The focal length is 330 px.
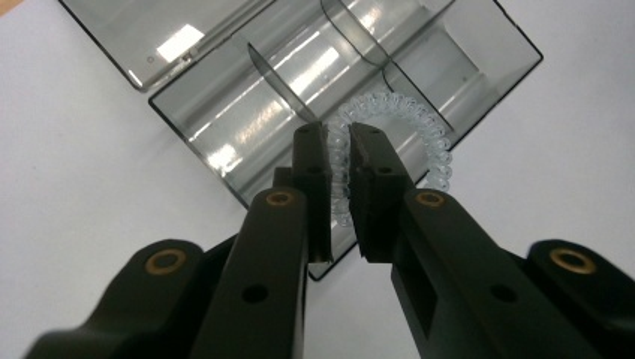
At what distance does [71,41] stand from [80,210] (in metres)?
0.102

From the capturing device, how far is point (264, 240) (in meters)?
0.067

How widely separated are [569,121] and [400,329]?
0.633ft

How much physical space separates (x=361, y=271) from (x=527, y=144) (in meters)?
0.149

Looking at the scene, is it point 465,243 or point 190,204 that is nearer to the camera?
point 465,243

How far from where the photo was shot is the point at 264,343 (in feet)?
0.147

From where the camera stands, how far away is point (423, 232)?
0.227 feet

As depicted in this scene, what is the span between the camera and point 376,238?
9.1 cm

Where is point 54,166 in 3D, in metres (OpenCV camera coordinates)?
(-0.152, -0.007, 0.188)

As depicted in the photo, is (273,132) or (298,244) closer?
(298,244)

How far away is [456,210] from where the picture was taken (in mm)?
77

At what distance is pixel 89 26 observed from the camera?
0.636 feet

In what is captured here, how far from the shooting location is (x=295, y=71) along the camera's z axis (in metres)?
0.207

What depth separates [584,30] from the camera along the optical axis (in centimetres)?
24.2

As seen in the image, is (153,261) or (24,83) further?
(24,83)

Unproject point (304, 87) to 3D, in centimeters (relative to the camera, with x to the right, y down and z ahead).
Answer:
(-0.7, -5.8, 20.7)

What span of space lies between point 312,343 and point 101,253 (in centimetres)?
13.7

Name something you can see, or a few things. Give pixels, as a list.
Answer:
- clear spiral hair tie (441, 153)
